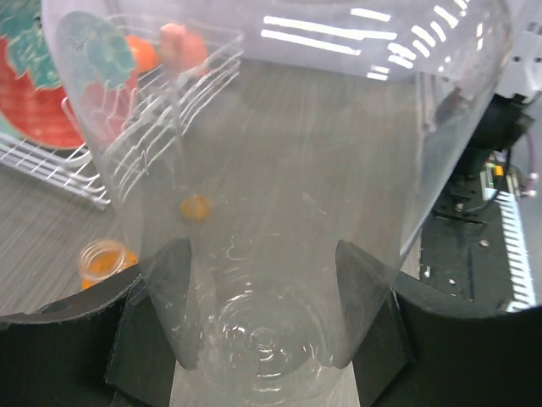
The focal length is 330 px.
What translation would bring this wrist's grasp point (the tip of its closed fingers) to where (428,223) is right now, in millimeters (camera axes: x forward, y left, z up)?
(288, -211, -6)

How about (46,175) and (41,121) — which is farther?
(46,175)

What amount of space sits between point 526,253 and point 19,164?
68.4cm

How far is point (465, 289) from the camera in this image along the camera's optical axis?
380 mm

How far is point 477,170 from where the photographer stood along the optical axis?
0.463 metres

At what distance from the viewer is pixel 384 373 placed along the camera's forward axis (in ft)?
0.293

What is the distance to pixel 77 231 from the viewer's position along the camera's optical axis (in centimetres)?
42.1

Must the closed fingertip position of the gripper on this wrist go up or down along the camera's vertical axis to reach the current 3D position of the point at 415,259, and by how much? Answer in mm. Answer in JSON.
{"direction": "down", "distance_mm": 47}

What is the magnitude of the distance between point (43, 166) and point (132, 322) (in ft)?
1.596

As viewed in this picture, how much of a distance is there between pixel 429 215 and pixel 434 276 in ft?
0.300

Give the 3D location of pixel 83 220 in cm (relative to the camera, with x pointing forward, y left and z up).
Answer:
(43.2, 24.6, -1.9)

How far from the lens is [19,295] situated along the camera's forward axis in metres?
0.368

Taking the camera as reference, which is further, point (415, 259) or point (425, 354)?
point (415, 259)

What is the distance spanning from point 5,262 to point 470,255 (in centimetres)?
56.3

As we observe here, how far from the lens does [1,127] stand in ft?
1.274

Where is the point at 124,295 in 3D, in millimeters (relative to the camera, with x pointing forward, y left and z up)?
(83, 37, -23)

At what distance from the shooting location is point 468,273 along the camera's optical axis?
392 millimetres

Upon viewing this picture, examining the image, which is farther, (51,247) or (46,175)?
(46,175)

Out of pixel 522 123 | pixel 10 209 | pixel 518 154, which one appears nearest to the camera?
pixel 522 123

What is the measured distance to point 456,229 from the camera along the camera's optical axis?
1.411ft

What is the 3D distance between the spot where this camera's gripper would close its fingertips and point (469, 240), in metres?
0.372

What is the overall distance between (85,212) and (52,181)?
0.238 feet

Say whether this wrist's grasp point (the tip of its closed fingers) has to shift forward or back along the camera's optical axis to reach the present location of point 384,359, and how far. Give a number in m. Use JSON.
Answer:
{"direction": "back", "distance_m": 0.060}

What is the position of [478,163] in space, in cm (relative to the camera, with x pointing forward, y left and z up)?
(44.9, -28.2, 5.7)

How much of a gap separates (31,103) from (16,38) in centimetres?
7.2

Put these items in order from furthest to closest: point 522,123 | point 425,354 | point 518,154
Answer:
point 518,154 > point 522,123 > point 425,354

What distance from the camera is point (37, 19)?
397 mm
